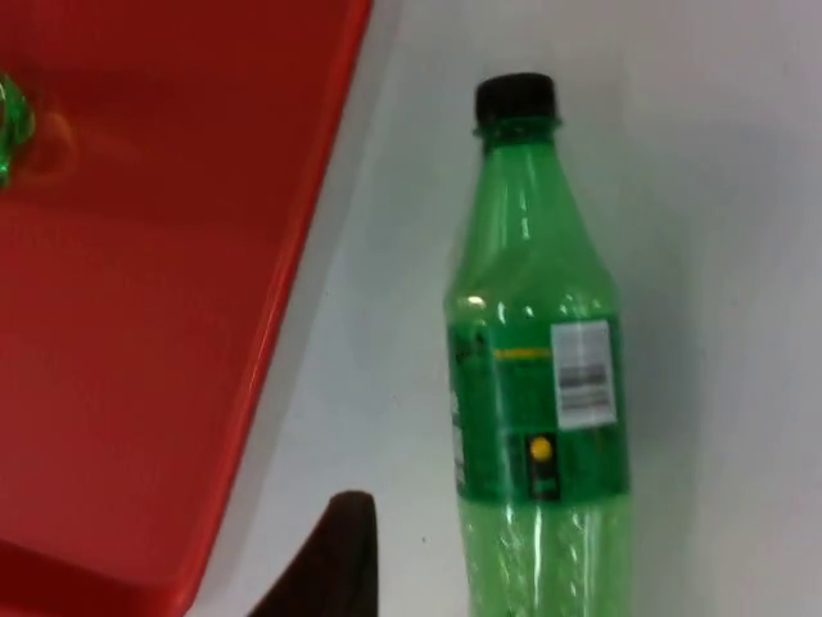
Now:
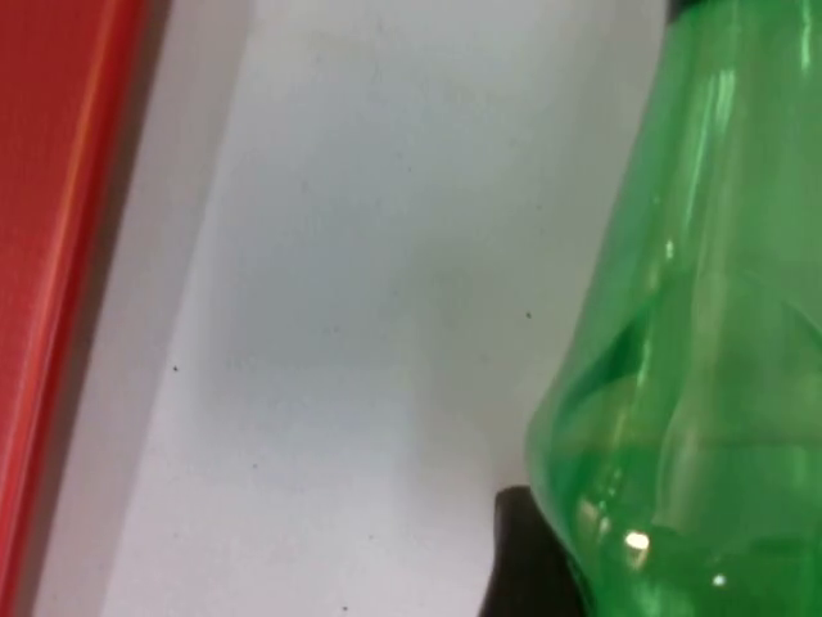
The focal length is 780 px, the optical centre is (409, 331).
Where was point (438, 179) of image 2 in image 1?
[441, 209]
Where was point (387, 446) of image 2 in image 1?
[421, 319]
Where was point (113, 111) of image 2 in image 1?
[318, 185]
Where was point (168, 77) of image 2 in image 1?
[338, 173]
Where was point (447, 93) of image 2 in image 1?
[444, 177]
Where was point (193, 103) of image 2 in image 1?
[347, 183]
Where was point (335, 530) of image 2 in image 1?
[399, 356]
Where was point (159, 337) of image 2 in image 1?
[329, 275]
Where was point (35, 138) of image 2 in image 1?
[288, 196]
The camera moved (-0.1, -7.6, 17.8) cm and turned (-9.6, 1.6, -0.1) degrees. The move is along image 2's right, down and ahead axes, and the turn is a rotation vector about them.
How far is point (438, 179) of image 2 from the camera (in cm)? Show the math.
In image 1: (441, 209)
Lens distortion: small
With the camera's turn undone = (441, 209) rotated by (9.6, -1.6, 0.1) degrees = (420, 70)
Disparity in y = 70 − 179 = -109 px
Pixels from centre = 70 − 331 = -261 px
Depth = (focal length × move down − pixels from centre × move ahead) / disparity = (780 × (-7.6) − (-261) × 17.8) / (-109) = (-5928 − (-4645.8)) / (-109) = -1282.2 / (-109) = 11.8 cm
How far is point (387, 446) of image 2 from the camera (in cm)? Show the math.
In image 1: (421, 319)
Lens distortion: small
With the camera's turn undone = (421, 319) rotated by (9.6, -1.6, 0.1) degrees = (399, 187)
Disparity in y = 187 − 446 = -259 px
Pixels from centre = 187 − 331 = -144 px
Depth = (focal length × move down − pixels from centre × move ahead) / disparity = (780 × (-7.6) − (-144) × 17.8) / (-259) = (-5928 − (-2563.2)) / (-259) = -3364.8 / (-259) = 13.0 cm
